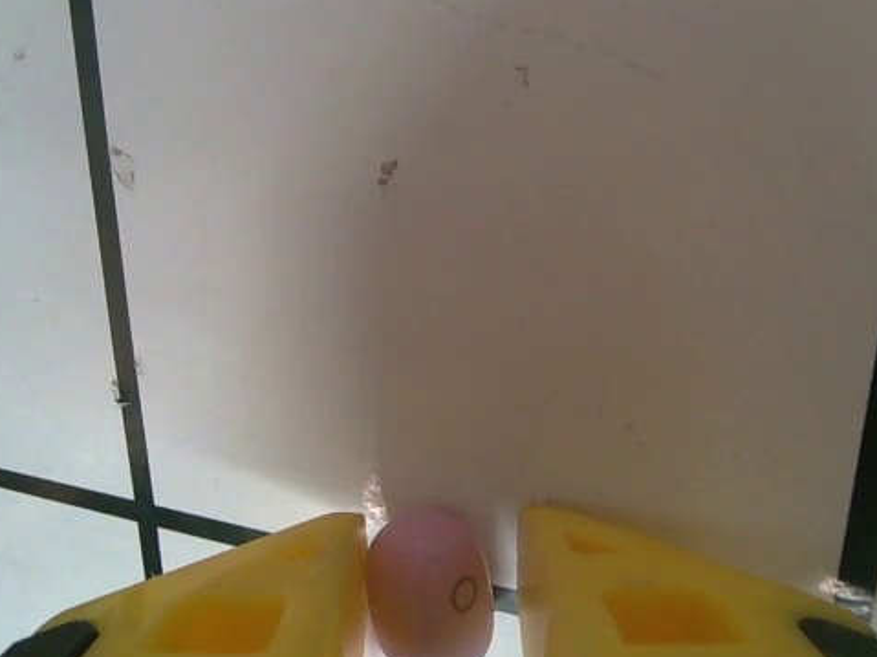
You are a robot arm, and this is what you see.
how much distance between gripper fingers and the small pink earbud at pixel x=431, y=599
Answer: approximately 0.007 metres
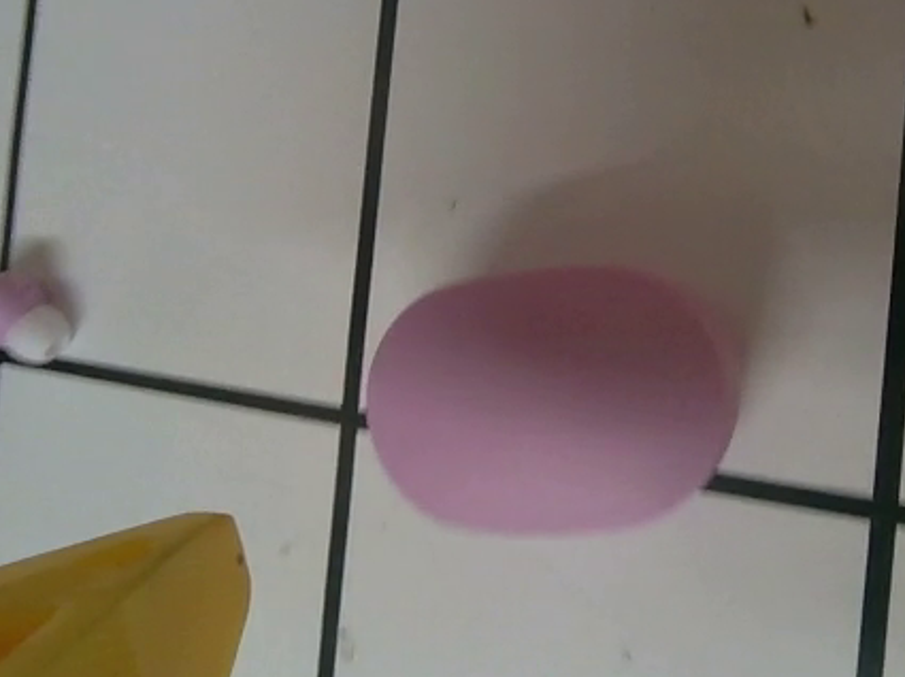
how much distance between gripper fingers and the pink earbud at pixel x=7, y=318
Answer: approximately 0.157 metres
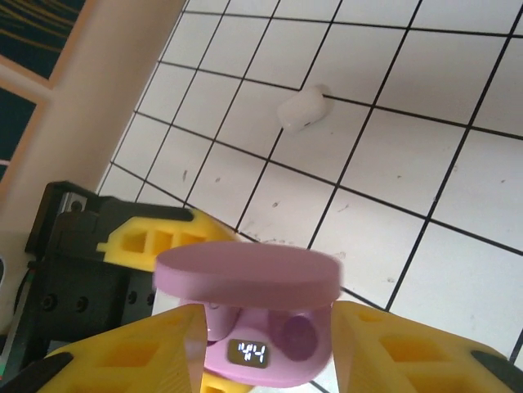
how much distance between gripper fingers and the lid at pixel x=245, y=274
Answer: approximately 0.017 metres
